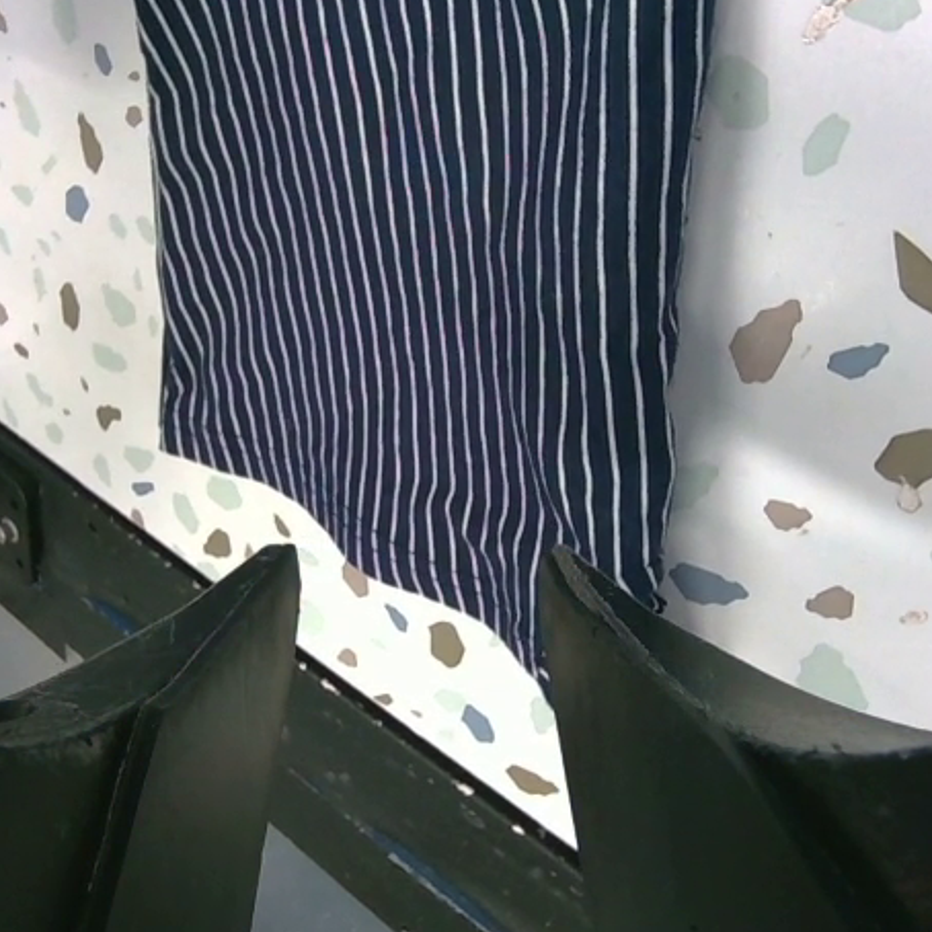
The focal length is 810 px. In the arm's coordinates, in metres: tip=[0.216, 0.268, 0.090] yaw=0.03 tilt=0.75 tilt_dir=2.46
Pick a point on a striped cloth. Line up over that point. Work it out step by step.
Striped cloth: at (421, 157)
Going straight down, the gripper lands at: (584, 437)
Gap right in the picture ~ -0.051 m
Gap up in the picture ~ 0.065 m
Picture right, in the arm's axes = (cos(yaw), sin(yaw)) = (cos(0.03), sin(0.03)) = (1.000, 0.030)
Picture up, in the arm's axes = (-sin(yaw), cos(yaw)) = (-0.030, 1.000)
Move = gap right * picture right + gap up * picture up = -0.051 * (1.000, 0.030) + 0.065 * (-0.030, 1.000) = (-0.053, 0.063) m
New position = tip + move = (0.216, 0.268) + (-0.053, 0.063) = (0.163, 0.331) m
Length of the move = sqrt((-0.053)**2 + 0.063**2) = 0.082 m
Lined up already (within 0.02 m)? 0.082 >= 0.02, so no
